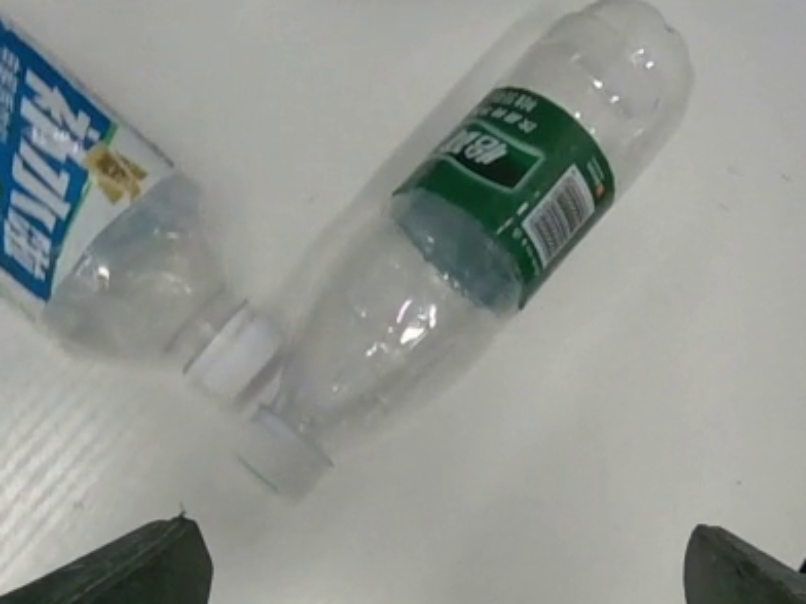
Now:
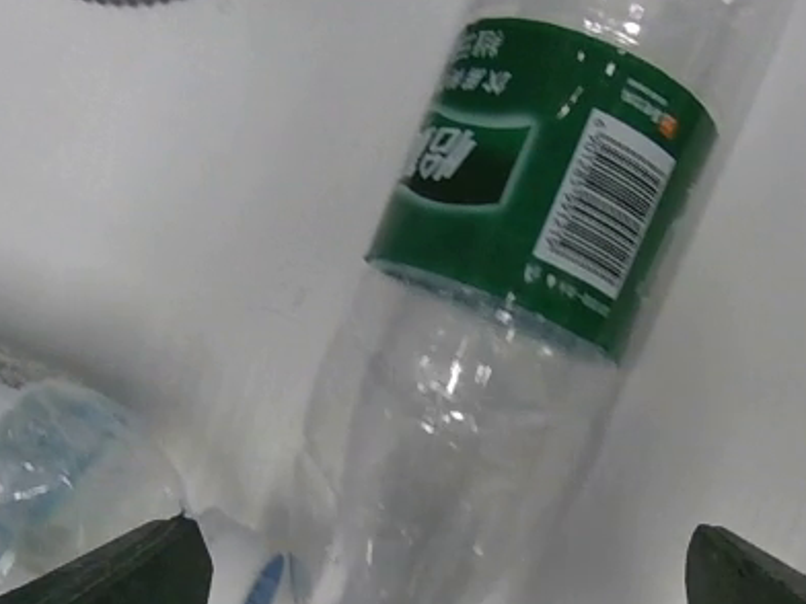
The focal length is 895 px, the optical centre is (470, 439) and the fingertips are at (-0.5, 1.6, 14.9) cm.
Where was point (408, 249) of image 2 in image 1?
[447, 191]
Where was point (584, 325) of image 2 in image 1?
[523, 274]
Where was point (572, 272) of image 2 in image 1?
[535, 243]
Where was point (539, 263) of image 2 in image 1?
[522, 230]
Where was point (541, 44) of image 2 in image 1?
[557, 118]
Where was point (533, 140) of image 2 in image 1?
[539, 165]
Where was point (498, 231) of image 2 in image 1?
[505, 202]
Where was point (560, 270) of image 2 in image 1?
[530, 239]
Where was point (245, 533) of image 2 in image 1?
[251, 310]
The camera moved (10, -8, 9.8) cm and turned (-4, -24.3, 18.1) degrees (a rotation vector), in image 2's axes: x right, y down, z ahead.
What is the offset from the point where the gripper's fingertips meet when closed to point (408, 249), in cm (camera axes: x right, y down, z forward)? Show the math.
Same point in image 1: (447, 191)
Lens distortion: small
Corrected for the turn = (447, 191) rotated by (4, 24.3, -18.1) degrees = (746, 62)
Shift in x = 746 - 408 = 338 px
Pixels from centre = 746 - 470 = 276 px
Depth = (focal length * move right - pixels from centre * move ahead) / shift = (895 * 10 - 276 * 9.8) / 338 = (8950 - 2704.8) / 338 = 6245.2 / 338 = 18.5 cm
Right of the camera = (x - centre x) * depth / focal length = (408 - 470) * 18.5 / 895 = -1.3 cm
Down from the camera = (y - centre y) * depth / focal length = (249 - 439) * 18.5 / 895 = -3.9 cm
From the fingertips = (right, down, depth) - fingertips = (-1.3, -3.9, 18.5) - (-0.5, 1.6, 14.9) = (-0.8, -5.5, 3.6) cm
Between the fingers? no
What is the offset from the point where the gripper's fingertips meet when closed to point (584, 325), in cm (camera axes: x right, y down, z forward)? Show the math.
Same point in image 1: (523, 274)
Lens distortion: small
Corrected for the turn = (523, 274) rotated by (4, 24.3, -18.1) degrees = (861, 111)
Shift in x = 861 - 584 = 277 px
Pixels from centre = 861 - 470 = 391 px
Depth = (focal length * move right - pixels from centre * move ahead) / shift = (895 * 10 - 391 * 9.8) / 277 = (8950 - 3831.8) / 277 = 5118.2 / 277 = 18.5 cm
Right of the camera = (x - centre x) * depth / focal length = (584 - 470) * 18.5 / 895 = 2.4 cm
Down from the camera = (y - centre y) * depth / focal length = (325 - 439) * 18.5 / 895 = -2.4 cm
From the fingertips = (right, down, depth) - fingertips = (2.4, -2.4, 18.5) - (-0.5, 1.6, 14.9) = (2.9, -4.0, 3.6) cm
Between the fingers? no
